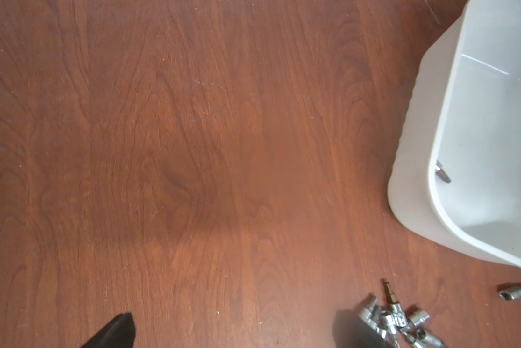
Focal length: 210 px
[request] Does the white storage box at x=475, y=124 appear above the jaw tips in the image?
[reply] Yes.
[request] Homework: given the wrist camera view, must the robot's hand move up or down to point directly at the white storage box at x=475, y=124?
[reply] Nudge it up.
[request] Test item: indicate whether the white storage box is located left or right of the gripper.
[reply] It's right for the white storage box.
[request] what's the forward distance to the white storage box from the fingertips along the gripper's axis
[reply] The white storage box is 0.203 meters ahead.
